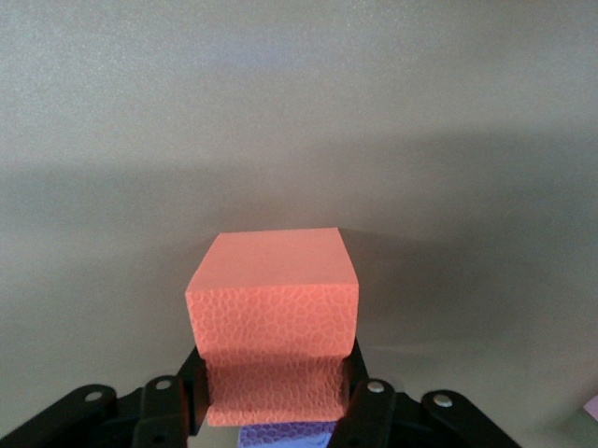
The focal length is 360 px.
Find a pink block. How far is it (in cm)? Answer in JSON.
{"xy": [271, 296], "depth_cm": 11.9}
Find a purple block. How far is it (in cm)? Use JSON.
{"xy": [304, 434], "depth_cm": 15.8}
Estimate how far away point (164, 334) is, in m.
0.190
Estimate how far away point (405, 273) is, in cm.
18.4
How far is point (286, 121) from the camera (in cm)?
15.8
